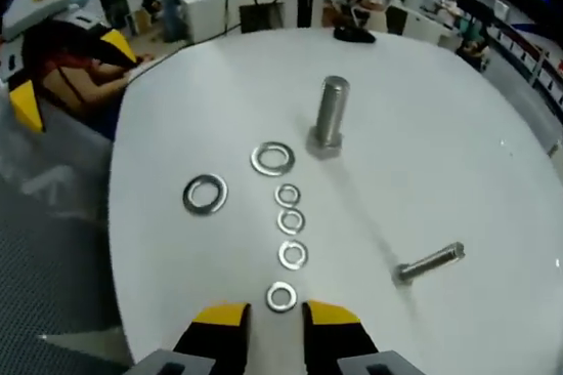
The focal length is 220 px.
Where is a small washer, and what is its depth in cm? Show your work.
Location: (278, 286)
Endpoints: (266, 297), (296, 297)
Apparent span = 296 - 266 = 30 px
Real span ≈ 1.8 cm
Depth = focal length × real span / apparent span = 220 × 1.8 / 30 = 13.2 cm
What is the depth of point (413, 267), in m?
0.111
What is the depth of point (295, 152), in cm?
18.0
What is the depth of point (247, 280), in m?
0.132
